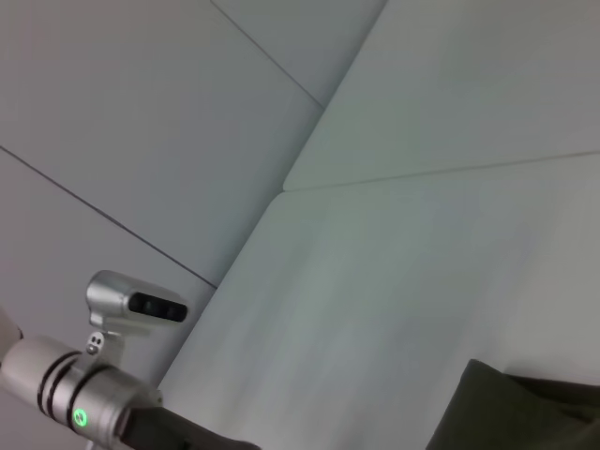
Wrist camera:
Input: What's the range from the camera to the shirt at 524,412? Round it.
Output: I'd say 38 centimeters.
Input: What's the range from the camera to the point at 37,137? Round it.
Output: I'd say 83 centimeters.
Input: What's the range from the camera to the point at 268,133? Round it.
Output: I'd say 101 centimeters.
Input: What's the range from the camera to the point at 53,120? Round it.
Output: I'd say 84 centimeters.
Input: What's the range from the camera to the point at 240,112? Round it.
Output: I'd say 98 centimeters.
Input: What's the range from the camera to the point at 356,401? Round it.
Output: I'd say 53 centimeters.
